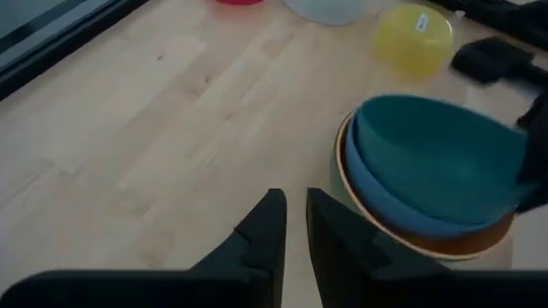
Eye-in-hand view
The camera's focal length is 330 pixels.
1. Which of the point at 242,203 and the point at 143,42 is at the front, depth-wise?
Weighing the point at 242,203 against the point at 143,42 for camera distance, the nearer is the point at 242,203.
2. depth of the point at 92,223
In m, please.
From the viewpoint of this photo, the point at 92,223 is 0.298 m away.
3. i need the depth for the point at 277,153
In m, please.
From the lens, the point at 277,153 is about 0.372 m away.
4. Range to the point at 188,107? In m, please.
From where the picture was taken, the point at 188,107 is about 0.385 m away.
5. depth from camera for the point at 521,258
In m, please.
The photo places the point at 521,258 at a depth of 0.354 m.
